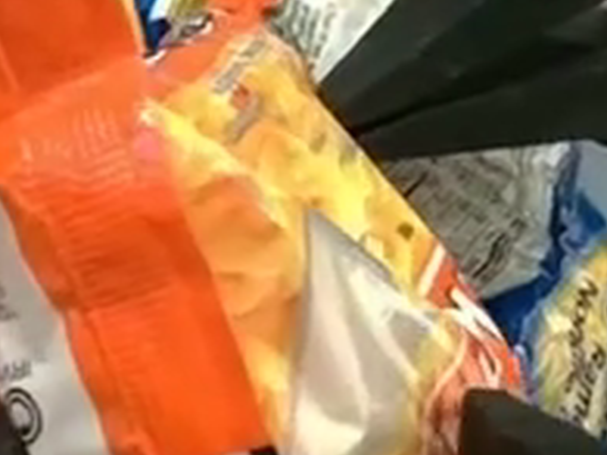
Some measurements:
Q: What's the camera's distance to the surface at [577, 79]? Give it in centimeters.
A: 17 cm
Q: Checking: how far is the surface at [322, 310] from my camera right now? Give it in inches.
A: 4 in
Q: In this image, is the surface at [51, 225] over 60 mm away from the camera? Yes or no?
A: yes
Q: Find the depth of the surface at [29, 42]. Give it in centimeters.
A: 10 cm
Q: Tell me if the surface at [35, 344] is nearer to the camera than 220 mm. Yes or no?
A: yes
